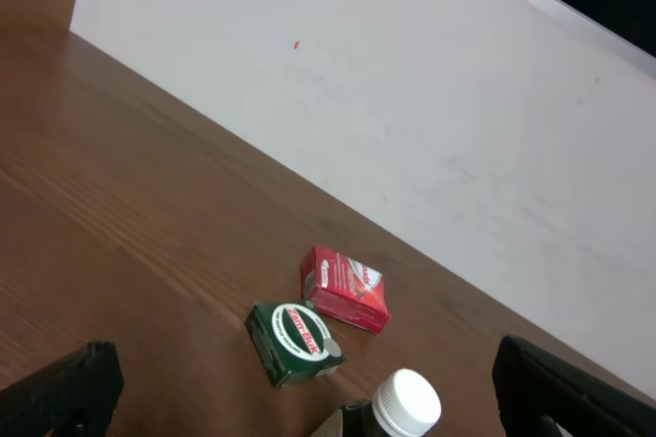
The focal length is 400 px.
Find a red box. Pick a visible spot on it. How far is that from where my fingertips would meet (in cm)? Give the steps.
Where the fingertips would meet: at (295, 358), depth ≈ 9.5 cm
Red box: at (346, 289), depth ≈ 38.2 cm
Ahead = object depth - fingertip depth = 38.2 - 9.5 = 28.7 cm
Right of the fingertips ≈ 4.6 cm
Down from the fingertips ≈ 3.4 cm
Total distance = sqrt(ahead^2 + right^2 + down^2) = sqrt(28.7^2 + 4.6^2 + 3.4^2) = 29.3 cm
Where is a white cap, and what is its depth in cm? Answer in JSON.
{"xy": [405, 404], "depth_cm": 19.1}
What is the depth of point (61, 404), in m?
0.07
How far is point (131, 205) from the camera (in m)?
0.38
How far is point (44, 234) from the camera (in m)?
0.30
